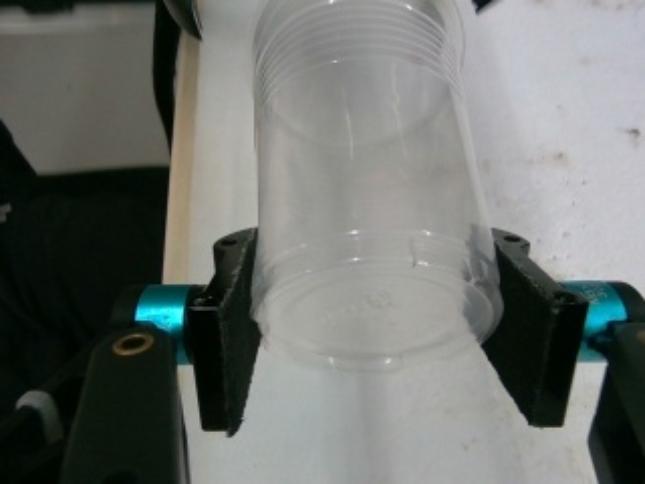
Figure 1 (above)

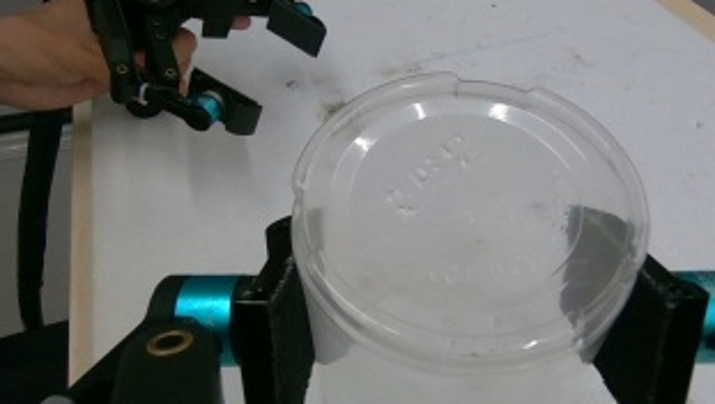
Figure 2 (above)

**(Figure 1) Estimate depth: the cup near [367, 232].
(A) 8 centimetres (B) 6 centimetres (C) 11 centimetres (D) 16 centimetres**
(A)

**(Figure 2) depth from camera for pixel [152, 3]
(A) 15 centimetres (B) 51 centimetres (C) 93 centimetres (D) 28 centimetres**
(D)

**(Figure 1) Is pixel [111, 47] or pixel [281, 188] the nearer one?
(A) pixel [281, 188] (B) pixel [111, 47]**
(A)

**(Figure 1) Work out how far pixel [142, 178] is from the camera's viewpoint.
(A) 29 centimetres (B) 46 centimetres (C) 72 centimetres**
(B)

